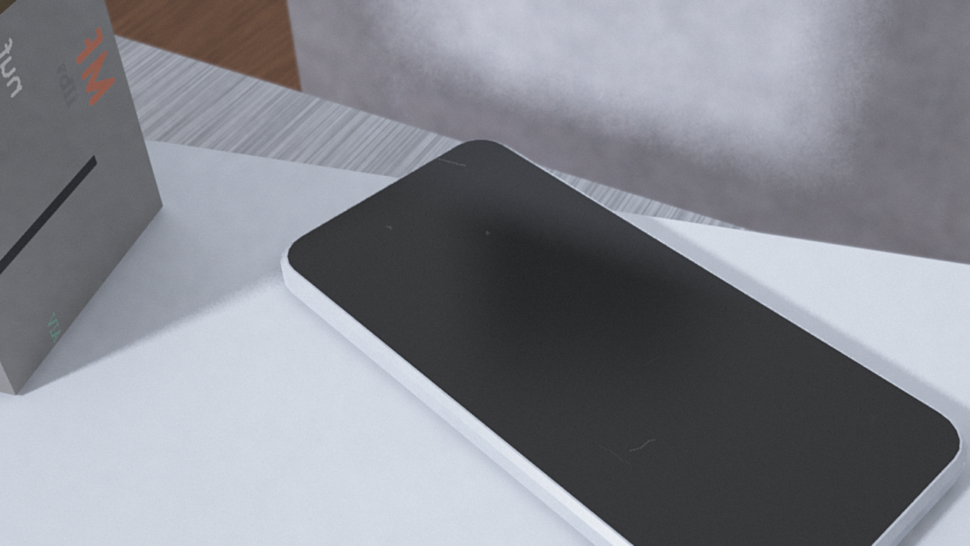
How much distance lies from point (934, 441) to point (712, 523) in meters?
0.05

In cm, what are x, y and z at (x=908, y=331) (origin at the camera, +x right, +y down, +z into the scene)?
(10.3, 1.4, 28.1)

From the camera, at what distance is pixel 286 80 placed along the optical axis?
1.63 metres

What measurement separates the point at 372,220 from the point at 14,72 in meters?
0.10

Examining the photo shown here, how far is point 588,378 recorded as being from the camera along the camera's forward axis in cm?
26.2

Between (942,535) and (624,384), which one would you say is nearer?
(942,535)

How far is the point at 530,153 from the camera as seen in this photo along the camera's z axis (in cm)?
77.7

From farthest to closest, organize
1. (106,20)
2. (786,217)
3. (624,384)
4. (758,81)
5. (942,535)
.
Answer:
1. (786,217)
2. (758,81)
3. (106,20)
4. (624,384)
5. (942,535)

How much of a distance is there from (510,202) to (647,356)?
0.06 metres

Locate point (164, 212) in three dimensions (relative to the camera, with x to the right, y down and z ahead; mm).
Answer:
(-89, -17, 322)

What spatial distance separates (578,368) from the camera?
0.868 ft

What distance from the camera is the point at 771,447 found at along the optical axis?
0.25 m

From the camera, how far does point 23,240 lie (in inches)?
10.45

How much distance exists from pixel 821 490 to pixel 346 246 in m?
0.13

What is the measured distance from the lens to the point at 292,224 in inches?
12.48

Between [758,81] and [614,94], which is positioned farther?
[614,94]

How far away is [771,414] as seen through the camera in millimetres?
253

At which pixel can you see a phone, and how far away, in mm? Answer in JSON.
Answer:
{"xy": [618, 365], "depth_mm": 265}
